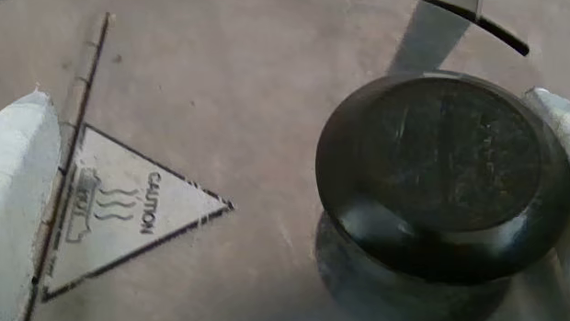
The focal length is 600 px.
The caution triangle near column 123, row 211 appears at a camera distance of 13.1 cm.
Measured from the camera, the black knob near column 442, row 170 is 10.7 cm away.
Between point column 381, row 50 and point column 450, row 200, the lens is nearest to point column 450, row 200.
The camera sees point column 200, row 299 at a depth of 12.2 cm.
